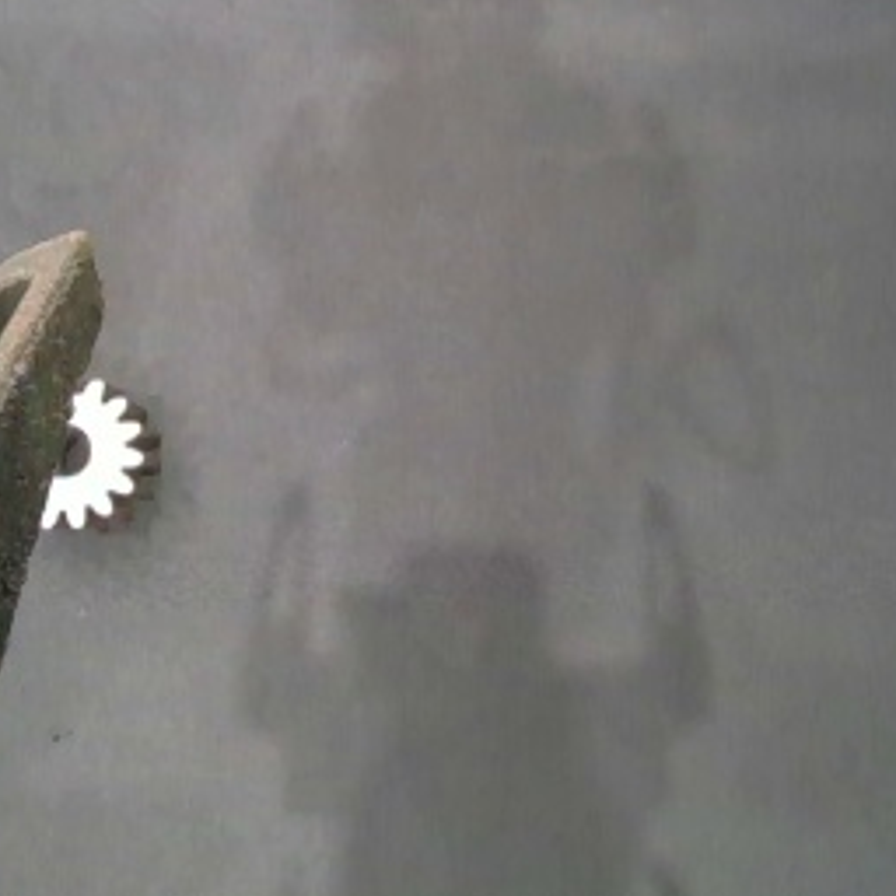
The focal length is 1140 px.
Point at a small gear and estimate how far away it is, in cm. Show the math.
Location: (110, 463)
Edges: (93, 520), (125, 398)
Apparent size = √((125 − 93)² + (520 − 398)²) = 126 px
Real size ≈ 3.4 cm
Distance from the camera = focal length × real size ÷ apparent size = 1140 × 3.4 ÷ 126 = 30.8 cm
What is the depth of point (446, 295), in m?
0.347
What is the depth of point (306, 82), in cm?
35.8
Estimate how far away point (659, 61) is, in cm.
36.2
